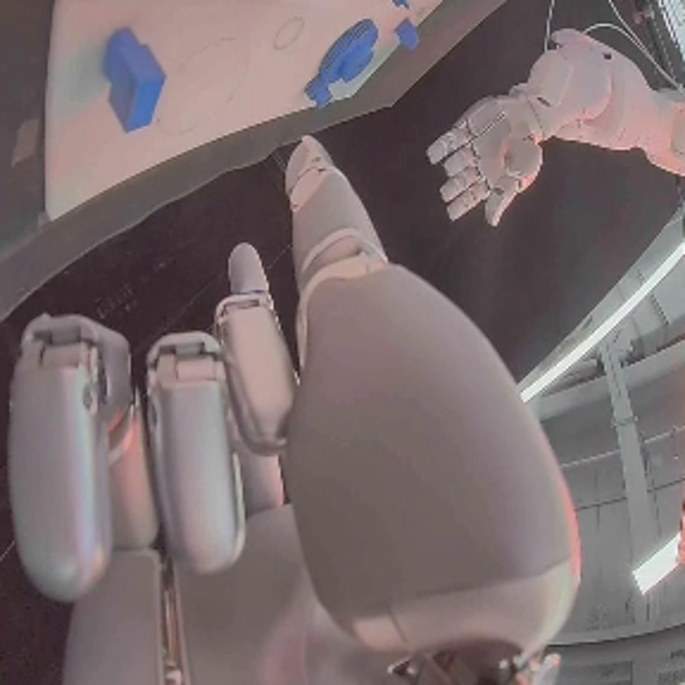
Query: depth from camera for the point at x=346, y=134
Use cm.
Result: 97
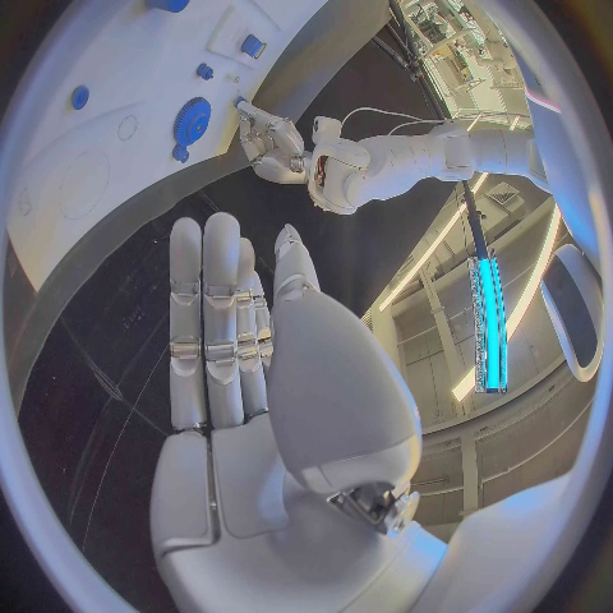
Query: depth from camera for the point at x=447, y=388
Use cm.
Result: 185
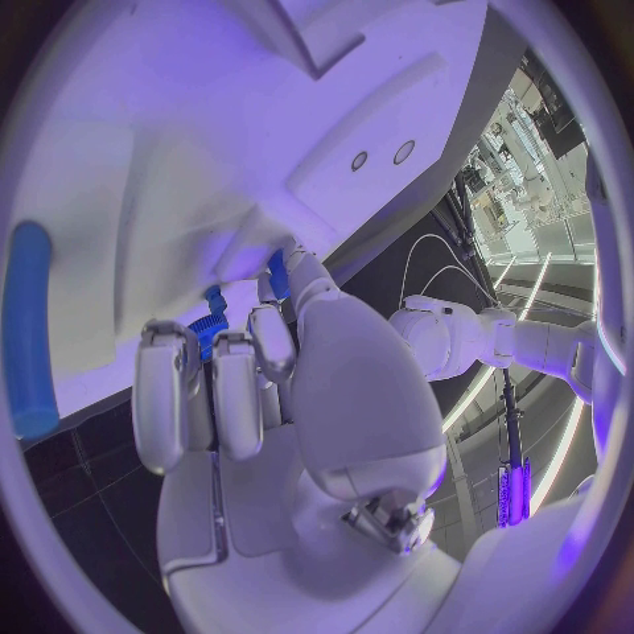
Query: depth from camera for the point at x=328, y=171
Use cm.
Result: 9
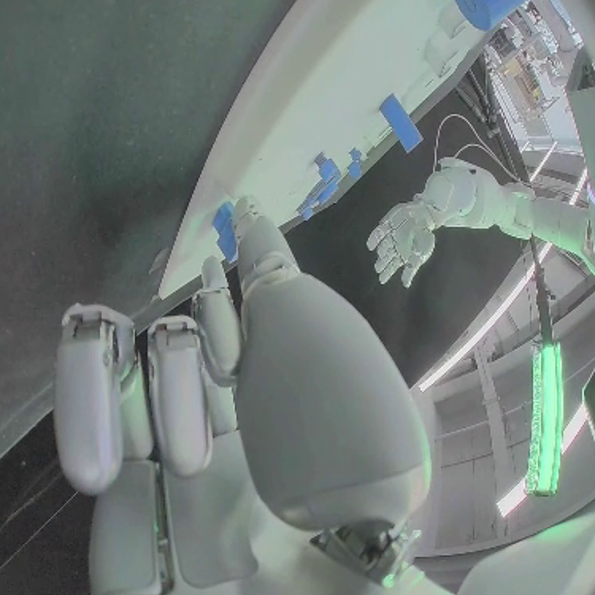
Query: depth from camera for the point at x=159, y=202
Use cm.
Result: 8
